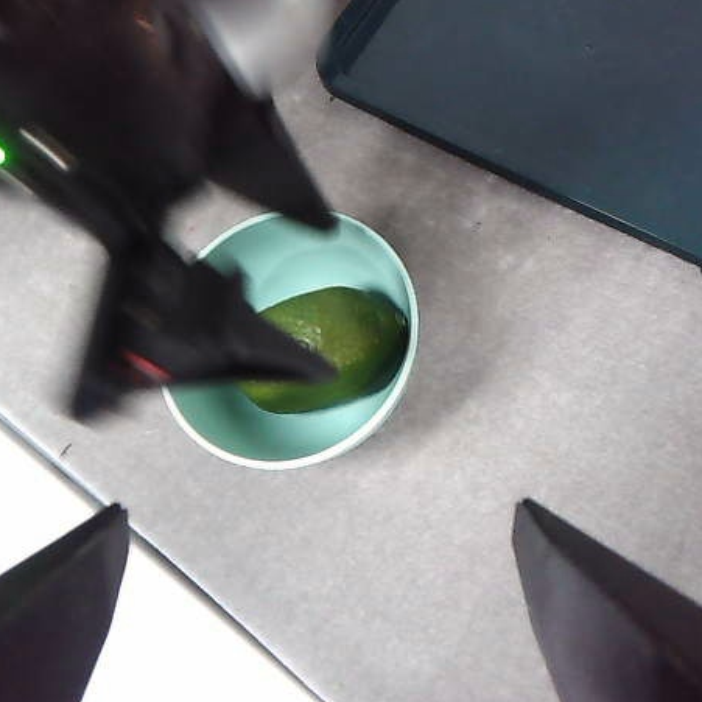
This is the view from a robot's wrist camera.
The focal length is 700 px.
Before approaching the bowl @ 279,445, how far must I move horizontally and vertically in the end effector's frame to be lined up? To line the gripper up with the bowl @ 279,445 in its own frame, it should move 1.9 cm left and 8.2 cm down.
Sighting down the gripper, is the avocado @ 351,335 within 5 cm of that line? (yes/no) yes
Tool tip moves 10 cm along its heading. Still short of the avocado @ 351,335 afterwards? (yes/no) yes
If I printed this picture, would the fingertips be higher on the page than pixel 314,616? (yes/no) Yes.
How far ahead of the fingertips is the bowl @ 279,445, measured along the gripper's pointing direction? Approx. 18.0 cm.
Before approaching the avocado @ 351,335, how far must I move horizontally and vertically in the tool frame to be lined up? Move the gripper 1.3 cm right and 2.9 cm down.
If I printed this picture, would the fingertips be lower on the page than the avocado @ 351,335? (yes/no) Yes.
